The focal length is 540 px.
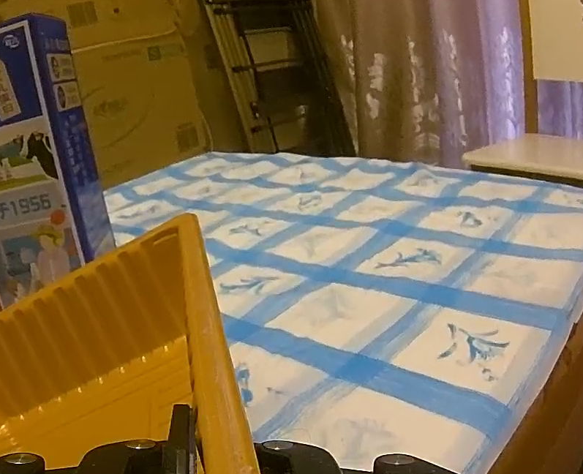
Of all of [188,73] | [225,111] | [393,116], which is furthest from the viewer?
[393,116]

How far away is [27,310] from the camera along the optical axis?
0.314 metres

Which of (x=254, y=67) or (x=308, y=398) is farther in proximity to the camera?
(x=254, y=67)

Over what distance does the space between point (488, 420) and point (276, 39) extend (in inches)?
66.53

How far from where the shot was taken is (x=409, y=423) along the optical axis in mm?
285

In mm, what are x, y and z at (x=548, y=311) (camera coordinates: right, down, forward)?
(192, 50, 372)

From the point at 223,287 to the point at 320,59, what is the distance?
5.101 feet

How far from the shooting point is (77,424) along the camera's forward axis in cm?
26.7

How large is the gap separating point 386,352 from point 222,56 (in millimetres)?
1370

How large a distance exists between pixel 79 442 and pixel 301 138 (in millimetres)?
1691

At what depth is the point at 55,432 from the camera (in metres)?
0.268

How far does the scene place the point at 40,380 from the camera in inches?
12.42

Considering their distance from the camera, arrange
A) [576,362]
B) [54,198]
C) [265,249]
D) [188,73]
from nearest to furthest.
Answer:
1. [576,362]
2. [54,198]
3. [265,249]
4. [188,73]

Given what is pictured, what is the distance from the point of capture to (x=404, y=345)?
362 millimetres

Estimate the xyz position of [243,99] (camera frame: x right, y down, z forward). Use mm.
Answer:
(-138, -420, 1630)

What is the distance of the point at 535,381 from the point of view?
30.2 centimetres

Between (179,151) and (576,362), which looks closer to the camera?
(576,362)

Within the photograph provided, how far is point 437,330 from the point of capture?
1.225 feet

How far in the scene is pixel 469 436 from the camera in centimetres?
26.8

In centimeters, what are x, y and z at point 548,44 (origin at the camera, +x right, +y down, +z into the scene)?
(68.3, -50.5, 125.8)

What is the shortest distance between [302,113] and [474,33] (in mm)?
678

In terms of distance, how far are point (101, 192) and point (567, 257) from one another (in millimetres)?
449

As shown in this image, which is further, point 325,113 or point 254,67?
point 325,113
